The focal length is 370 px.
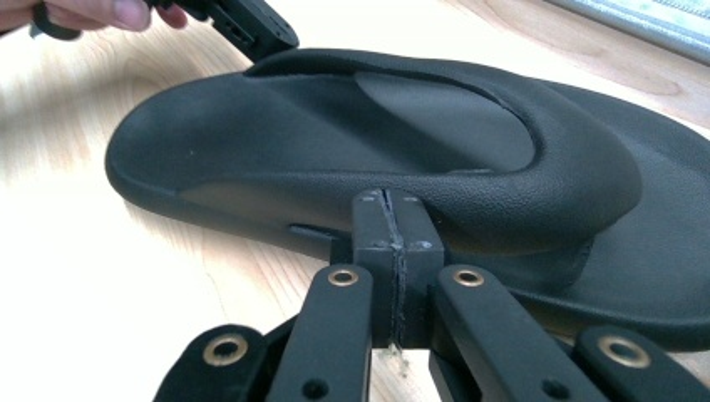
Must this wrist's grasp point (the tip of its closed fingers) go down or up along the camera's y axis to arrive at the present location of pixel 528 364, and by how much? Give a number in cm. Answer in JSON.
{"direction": "down", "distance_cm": 1.6}

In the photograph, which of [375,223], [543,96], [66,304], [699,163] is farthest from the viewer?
[66,304]

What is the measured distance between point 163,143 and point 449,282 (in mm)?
174

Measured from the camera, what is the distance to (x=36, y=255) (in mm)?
192

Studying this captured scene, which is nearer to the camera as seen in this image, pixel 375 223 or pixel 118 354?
pixel 375 223

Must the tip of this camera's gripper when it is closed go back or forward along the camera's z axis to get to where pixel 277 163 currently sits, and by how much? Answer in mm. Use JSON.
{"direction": "forward", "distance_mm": 56}

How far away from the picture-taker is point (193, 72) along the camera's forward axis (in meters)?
0.253

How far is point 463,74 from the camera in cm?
13.2

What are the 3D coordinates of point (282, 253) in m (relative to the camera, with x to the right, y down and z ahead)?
(-0.033, 0.024, 0.167)

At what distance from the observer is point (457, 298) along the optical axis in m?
0.065

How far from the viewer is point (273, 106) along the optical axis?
0.611 ft

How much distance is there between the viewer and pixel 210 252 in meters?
0.174

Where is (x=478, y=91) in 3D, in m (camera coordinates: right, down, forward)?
(0.042, -0.037, 0.124)

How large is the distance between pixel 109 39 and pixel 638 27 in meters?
0.373

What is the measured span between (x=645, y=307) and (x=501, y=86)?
7.6 cm

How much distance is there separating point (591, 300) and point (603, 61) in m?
0.155

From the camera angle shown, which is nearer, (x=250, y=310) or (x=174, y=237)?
(x=250, y=310)

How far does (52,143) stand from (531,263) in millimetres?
291

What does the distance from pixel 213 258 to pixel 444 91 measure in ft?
0.417

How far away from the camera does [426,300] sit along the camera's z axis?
0.258 feet

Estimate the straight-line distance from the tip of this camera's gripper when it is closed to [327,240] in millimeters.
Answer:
22

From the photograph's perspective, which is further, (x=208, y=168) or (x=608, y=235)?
(x=208, y=168)

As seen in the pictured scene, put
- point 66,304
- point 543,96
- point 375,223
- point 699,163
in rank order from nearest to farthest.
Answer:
1. point 375,223
2. point 543,96
3. point 699,163
4. point 66,304

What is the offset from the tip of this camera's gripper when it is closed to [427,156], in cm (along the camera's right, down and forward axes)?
(2.0, -2.4, 3.2)

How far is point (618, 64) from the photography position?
0.631 feet

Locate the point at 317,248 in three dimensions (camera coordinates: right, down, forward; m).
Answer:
(-0.013, 0.018, 0.133)

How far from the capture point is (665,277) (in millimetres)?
105
